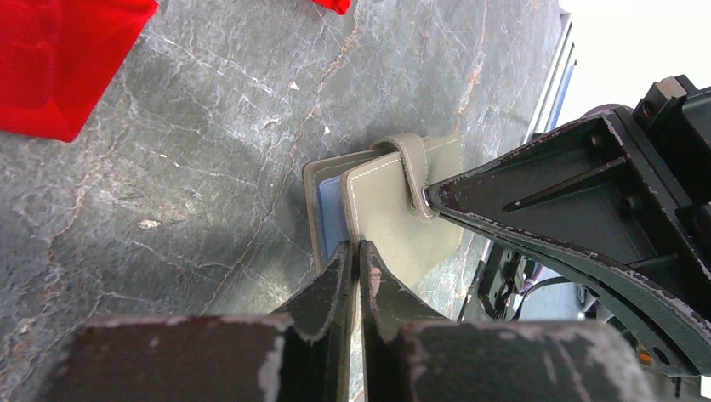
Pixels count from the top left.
Camera-to-surface at (75, 215) range?
The depth is 94 mm.
how far the surface at (554, 93) from the surface at (181, 89)
Just about 454 mm.
What's nearer the camera in this picture, the surface at (554, 93) or the surface at (232, 79)?
The surface at (232, 79) is the nearer one.
Work out how far the surface at (654, 67) is from the camera's viewpoint.
Close to 477 mm.
Which object has the greater depth, the surface at (366, 243) or the surface at (521, 380)?
It's the surface at (366, 243).
